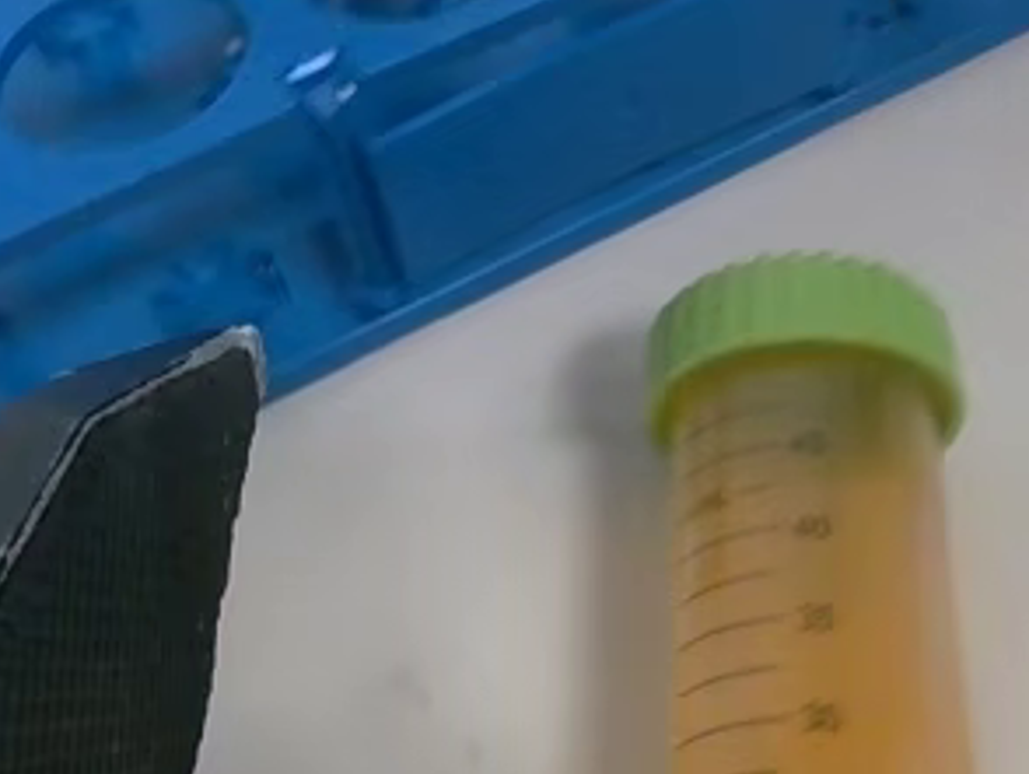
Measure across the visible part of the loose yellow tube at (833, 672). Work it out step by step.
True span ≈ 2.7 cm
Edge pixels: (670, 676), (960, 669)
Span in pixels = sqrt((960 - 670)^2 + (676 - 669)^2) = 290 px
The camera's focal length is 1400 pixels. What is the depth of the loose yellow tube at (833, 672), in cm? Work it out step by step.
Depth = focal length * true span / span in pixels = 1400 * 2.7 / 290 = 13.0 cm
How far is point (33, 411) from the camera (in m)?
0.076
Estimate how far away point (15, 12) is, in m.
0.165
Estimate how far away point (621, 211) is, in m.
0.193
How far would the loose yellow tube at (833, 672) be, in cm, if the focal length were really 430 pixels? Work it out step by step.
Depth = focal length * true span / span in pixels = 430 * 2.7 / 290 = 4.0 cm
